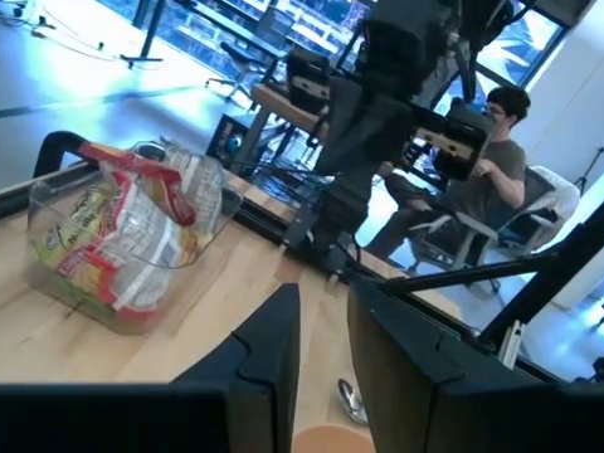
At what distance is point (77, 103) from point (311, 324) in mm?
3032

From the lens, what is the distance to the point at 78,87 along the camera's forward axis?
3.163 meters

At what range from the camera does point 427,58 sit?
1.020ft

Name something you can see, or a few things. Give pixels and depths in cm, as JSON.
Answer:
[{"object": "person", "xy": [491, 164], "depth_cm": 210.8}]

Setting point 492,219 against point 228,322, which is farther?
point 492,219

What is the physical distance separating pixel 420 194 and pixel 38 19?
4.126 metres

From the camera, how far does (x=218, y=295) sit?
55.4cm

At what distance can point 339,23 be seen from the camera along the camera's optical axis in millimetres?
4318

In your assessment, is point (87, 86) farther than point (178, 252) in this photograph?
Yes

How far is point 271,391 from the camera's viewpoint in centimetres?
5.5

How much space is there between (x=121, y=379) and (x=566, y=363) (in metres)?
3.635

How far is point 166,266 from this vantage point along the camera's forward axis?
0.438 m

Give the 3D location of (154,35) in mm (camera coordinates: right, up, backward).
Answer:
(-1791, 2304, -4875)

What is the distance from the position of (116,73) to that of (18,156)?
2103 millimetres

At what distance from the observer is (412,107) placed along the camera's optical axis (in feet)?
1.061

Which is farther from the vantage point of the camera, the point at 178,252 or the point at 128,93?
the point at 128,93

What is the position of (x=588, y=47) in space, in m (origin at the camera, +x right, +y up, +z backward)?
(2.565, 1.608, -3.699)

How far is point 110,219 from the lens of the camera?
40.7 centimetres
